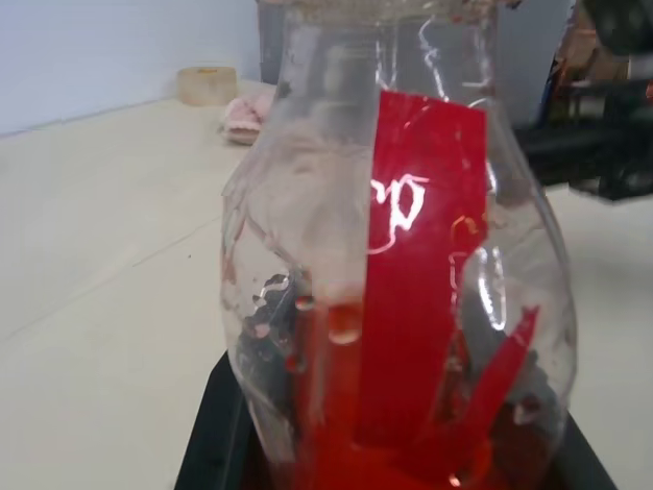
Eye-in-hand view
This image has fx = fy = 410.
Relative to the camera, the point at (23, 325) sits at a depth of 0.271 metres.
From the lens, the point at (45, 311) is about 0.283 metres away.
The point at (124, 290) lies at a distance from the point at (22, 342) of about 0.068 metres.
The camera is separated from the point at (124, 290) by 0.301 metres.
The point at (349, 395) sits 0.064 metres from the camera.
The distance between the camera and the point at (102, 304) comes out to 0.289 metres.
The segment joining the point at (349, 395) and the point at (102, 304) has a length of 0.277 metres.
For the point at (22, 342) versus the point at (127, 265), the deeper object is the point at (127, 265).
